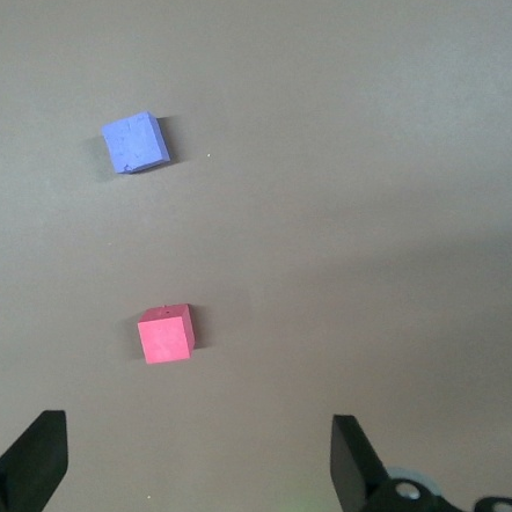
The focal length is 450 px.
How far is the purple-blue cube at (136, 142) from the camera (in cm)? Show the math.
Real size ≈ 6.7 cm
Edge pixels: (109, 152), (161, 134)
Size in pixels = √((161 − 109)² + (152 − 134)²) = 55 px
Distance from the camera = focal length × real size / size in pixels = 450 × 6.7 / 55 = 54.8 cm
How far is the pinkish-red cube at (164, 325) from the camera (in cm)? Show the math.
Real size ≈ 7.2 cm
Edge pixels: (161, 307), (171, 360)
Size in pixels = √((171 − 161)² + (360 − 307)²) = 54 px
Distance from the camera = focal length × real size / size in pixels = 450 × 7.2 / 54 = 60.0 cm
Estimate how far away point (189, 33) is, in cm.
56.5
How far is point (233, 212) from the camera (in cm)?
60.9
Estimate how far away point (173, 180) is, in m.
0.604
